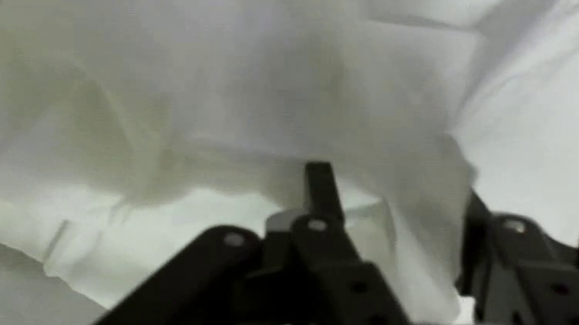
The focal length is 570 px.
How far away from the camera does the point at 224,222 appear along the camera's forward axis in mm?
197

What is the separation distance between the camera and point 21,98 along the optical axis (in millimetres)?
192

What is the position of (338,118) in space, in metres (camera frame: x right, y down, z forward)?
(0.015, -0.014, 0.175)

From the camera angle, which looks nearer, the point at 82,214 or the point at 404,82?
the point at 404,82

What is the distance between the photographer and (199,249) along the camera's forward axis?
0.382ft

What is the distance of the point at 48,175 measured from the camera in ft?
0.64

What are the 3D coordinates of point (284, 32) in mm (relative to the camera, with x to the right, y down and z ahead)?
(-2, -41, 177)

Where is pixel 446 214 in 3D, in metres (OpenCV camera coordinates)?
(0.042, 0.014, 0.154)

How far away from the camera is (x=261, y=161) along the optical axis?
0.598 ft

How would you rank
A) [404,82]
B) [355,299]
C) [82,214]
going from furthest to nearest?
[82,214] → [404,82] → [355,299]

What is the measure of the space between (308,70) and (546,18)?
0.247ft

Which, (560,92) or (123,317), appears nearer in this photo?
(123,317)

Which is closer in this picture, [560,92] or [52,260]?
[560,92]

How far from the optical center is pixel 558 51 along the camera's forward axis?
0.18 meters

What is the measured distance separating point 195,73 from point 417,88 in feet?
0.23

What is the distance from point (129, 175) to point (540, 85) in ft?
0.45

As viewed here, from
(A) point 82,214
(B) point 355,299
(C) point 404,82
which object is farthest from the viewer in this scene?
(A) point 82,214

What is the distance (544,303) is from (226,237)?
6.1 cm

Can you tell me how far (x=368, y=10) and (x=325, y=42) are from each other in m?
0.02

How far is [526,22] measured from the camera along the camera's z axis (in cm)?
17.6

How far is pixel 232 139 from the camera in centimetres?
18.1

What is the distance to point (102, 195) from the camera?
0.20 meters

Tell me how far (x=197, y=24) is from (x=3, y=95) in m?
0.07
